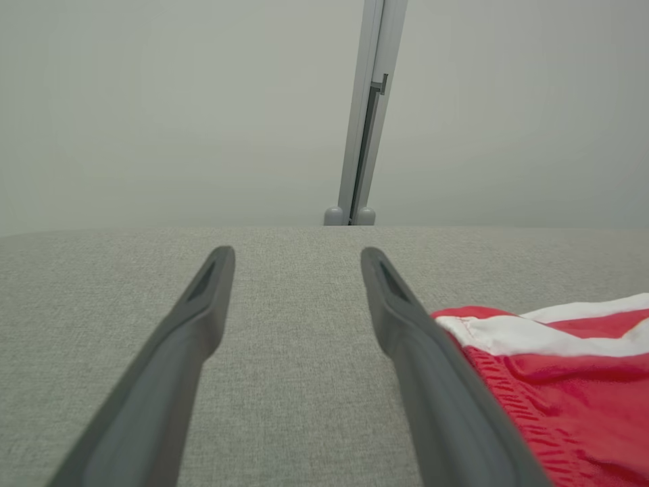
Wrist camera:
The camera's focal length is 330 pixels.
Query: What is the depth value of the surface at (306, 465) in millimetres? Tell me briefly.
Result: Close to 169 mm.
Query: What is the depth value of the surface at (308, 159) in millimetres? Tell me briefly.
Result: Close to 663 mm.
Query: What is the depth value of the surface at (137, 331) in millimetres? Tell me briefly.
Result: Close to 231 mm.
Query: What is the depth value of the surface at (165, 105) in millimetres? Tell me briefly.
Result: Close to 575 mm.
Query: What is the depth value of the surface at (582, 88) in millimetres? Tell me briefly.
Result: Close to 637 mm.
